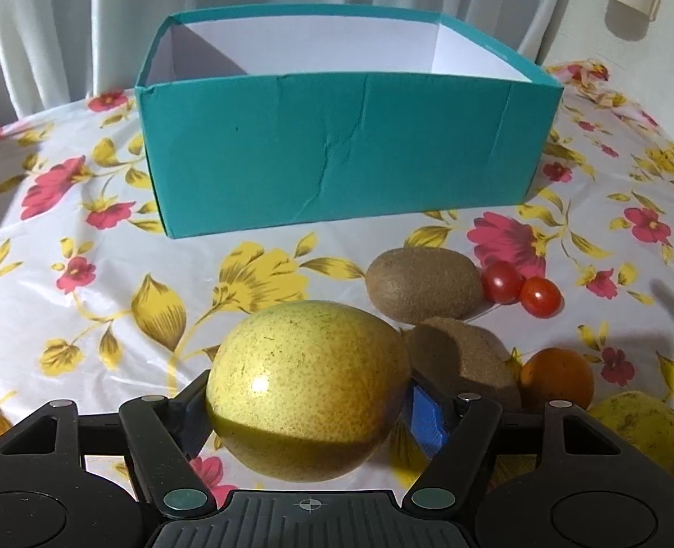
So how far is the spot at pixel (227,457) from the spot at pixel (305,429)? [centimetres] Answer in a sentence.
The distance from the spot at pixel (227,457) to the spot at pixel (305,429) is 9.6 cm.

Is the spot at pixel (144,203) more remote from the camera than the spot at pixel (545,10)?
No.

The spot at pixel (305,429) — depth? [centimetres] Answer in a sentence.
The spot at pixel (305,429) appears at a camera distance of 10.0 cm.

Can you tell if the spot at pixel (73,467) is more than 3 cm away from the camera?
Yes.

